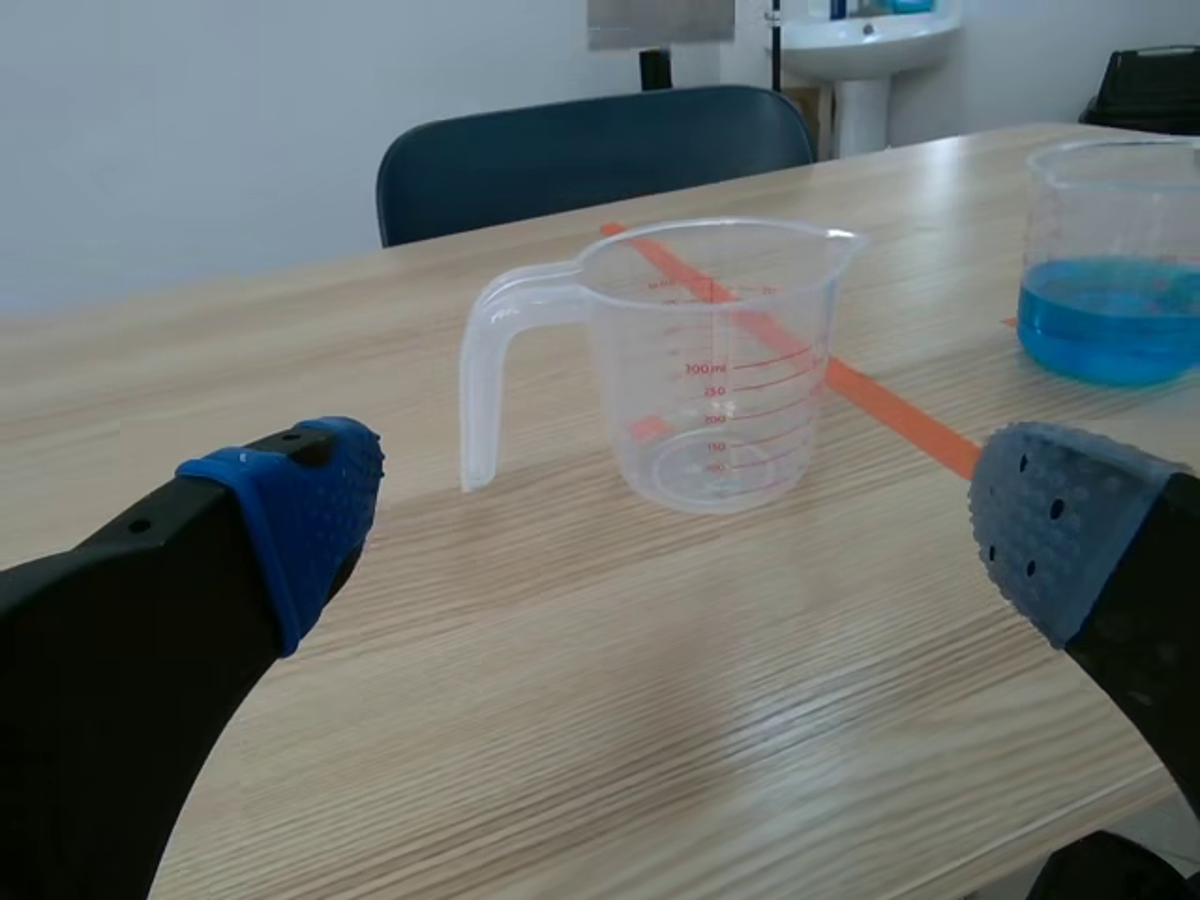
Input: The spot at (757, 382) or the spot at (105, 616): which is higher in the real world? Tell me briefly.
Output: The one that's higher is the spot at (105, 616).
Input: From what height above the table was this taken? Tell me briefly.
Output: The lens's height over the table is 16.3 cm.
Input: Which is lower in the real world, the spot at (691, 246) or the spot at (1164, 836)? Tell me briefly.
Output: Of the spot at (691, 246) and the spot at (1164, 836), the spot at (1164, 836) is lower.
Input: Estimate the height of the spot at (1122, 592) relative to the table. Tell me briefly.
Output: Measured up from the table, the spot at (1122, 592) is at 10.1 cm.
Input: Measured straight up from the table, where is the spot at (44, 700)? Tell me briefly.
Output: Relative to the table, the height of the spot at (44, 700) is 12.0 cm.
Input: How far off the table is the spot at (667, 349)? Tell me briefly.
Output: Relative to the table, the height of the spot at (667, 349) is 7.1 cm.
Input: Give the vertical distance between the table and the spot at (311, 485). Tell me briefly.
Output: Measured up from the table, the spot at (311, 485) is at 11.3 cm.
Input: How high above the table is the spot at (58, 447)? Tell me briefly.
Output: Relative to the table, the height of the spot at (58, 447) is 0.0 cm.
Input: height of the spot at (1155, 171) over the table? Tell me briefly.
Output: Relative to the table, the height of the spot at (1155, 171) is 7.9 cm.
